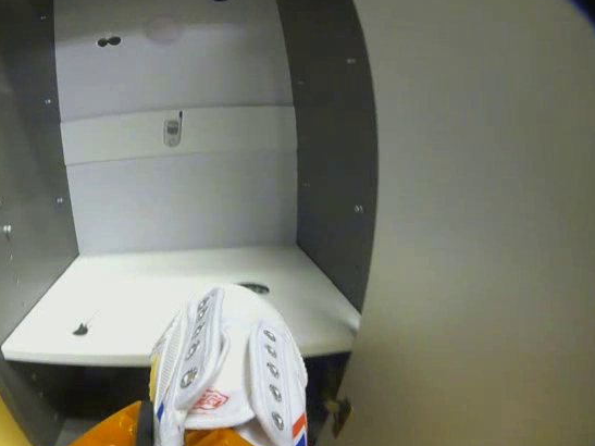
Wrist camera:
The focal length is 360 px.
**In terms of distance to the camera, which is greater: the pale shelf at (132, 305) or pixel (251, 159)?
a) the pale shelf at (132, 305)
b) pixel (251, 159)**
b

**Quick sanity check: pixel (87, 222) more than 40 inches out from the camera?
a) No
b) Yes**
a

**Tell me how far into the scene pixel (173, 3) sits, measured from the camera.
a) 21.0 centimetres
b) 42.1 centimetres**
b

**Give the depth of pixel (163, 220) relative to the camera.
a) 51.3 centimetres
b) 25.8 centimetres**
a

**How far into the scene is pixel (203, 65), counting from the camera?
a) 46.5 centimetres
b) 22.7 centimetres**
a

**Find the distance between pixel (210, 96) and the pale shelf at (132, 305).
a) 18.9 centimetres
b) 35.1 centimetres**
b

